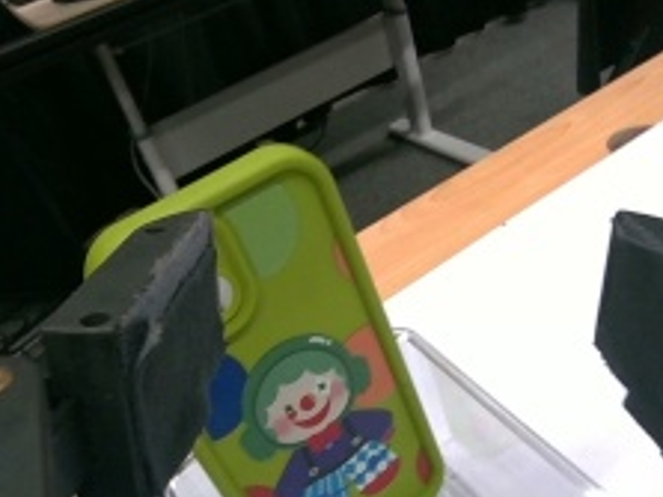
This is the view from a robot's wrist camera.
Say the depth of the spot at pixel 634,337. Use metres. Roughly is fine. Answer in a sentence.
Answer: Measured from the camera, the spot at pixel 634,337 is 0.1 metres away.
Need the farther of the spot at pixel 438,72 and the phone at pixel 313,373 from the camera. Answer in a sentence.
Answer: Depth comparison of the spot at pixel 438,72 and the phone at pixel 313,373: the farther is the spot at pixel 438,72.
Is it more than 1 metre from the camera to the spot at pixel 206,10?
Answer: yes
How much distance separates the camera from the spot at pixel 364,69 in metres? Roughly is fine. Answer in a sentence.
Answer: The distance from the camera to the spot at pixel 364,69 is 1.9 metres.
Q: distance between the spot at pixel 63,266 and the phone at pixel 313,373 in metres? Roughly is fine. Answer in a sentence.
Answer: The distance separating the spot at pixel 63,266 and the phone at pixel 313,373 is roughly 1.6 metres.
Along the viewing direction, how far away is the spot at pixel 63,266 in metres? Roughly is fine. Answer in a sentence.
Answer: The depth at the spot at pixel 63,266 is 1.6 metres.
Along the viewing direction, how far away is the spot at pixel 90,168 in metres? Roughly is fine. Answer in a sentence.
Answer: The depth at the spot at pixel 90,168 is 1.7 metres.
